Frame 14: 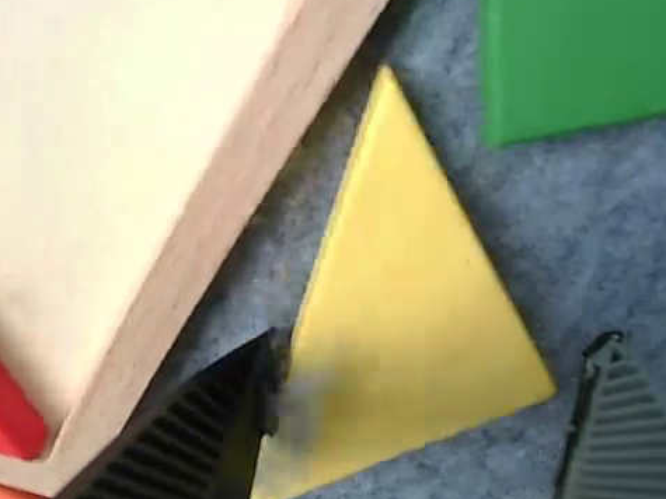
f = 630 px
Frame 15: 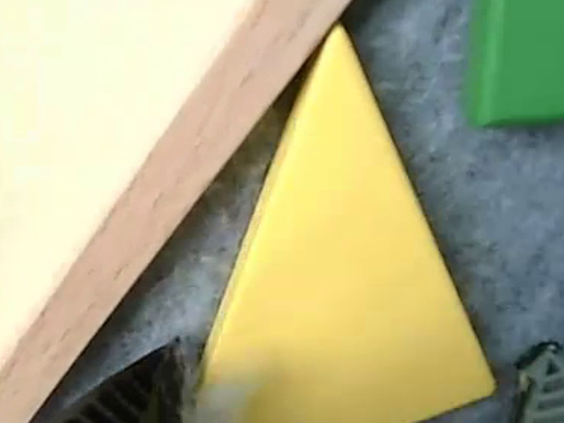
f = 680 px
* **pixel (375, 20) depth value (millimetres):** 97
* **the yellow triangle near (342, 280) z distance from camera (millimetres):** 105
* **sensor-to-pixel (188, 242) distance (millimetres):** 108
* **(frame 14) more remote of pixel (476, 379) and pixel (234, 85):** pixel (476, 379)
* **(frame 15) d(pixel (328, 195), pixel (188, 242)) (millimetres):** 24
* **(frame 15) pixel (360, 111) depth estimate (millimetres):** 94
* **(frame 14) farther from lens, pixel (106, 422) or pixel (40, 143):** pixel (106, 422)
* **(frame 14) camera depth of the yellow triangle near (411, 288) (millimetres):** 104
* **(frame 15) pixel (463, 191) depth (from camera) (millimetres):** 109
